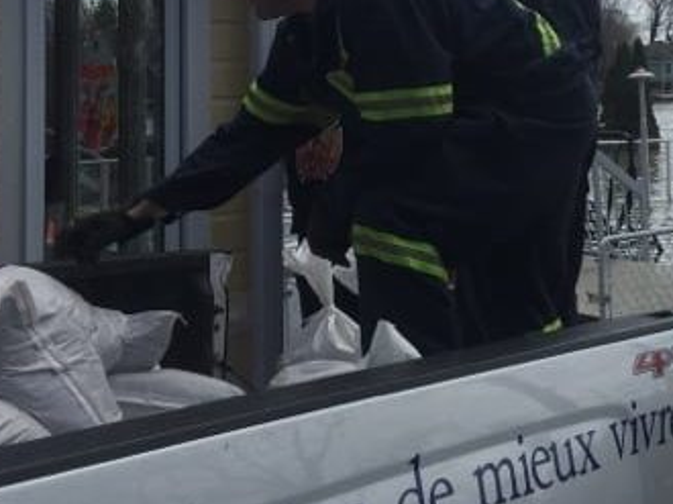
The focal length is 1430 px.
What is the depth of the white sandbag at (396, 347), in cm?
243.4
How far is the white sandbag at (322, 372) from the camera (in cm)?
276.2
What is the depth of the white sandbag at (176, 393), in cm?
293.8
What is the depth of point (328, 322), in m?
3.086
